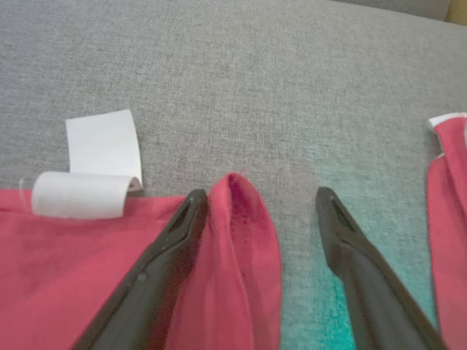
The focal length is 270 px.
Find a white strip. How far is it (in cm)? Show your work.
Location: (72, 195)
Opposite edges: (31, 193), (125, 198)
Span in the image = sqrt((125 - 31)**2 + (198 - 193)**2) = 94 px
Real span ~ 2.7 cm
Depth = focal length * real span / span in the image = 270 * 2.7 / 94 = 7.8 cm
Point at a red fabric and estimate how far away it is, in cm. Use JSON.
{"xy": [13, 272], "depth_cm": 8.0}
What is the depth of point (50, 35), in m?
0.13
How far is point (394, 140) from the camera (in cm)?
12.6
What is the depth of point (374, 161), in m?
0.12
